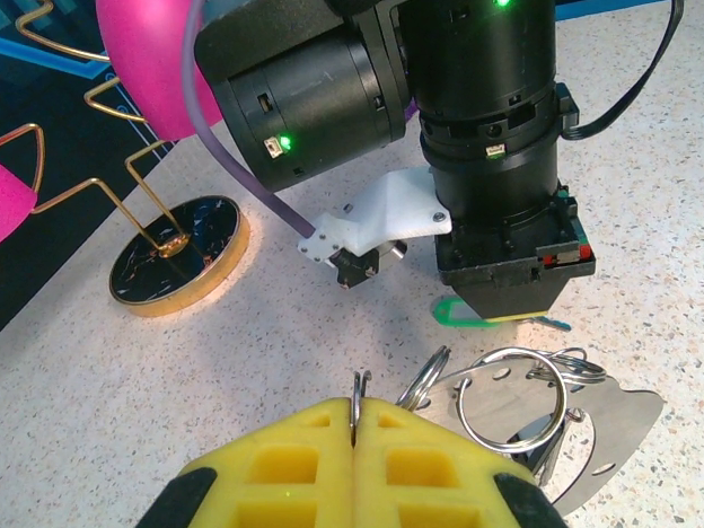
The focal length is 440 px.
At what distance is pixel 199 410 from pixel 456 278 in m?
0.231

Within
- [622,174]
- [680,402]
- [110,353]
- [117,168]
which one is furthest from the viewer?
[117,168]

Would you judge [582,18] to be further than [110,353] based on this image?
Yes

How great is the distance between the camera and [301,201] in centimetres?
46.1

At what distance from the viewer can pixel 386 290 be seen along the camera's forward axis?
0.341 m

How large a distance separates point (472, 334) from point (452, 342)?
14 mm

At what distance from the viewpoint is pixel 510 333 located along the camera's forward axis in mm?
281

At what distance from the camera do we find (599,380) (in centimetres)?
13.5

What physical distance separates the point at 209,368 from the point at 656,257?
0.329 meters

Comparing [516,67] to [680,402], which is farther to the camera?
[680,402]

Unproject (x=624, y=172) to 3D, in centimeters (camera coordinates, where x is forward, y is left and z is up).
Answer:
(33.5, -20.9, 7.1)

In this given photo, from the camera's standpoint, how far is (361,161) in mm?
472

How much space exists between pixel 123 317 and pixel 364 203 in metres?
0.320

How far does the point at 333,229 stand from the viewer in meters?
0.226

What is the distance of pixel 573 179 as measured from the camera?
1.142 ft

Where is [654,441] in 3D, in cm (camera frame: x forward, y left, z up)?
(21.5, -14.9, -8.7)

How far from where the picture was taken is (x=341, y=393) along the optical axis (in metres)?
0.295
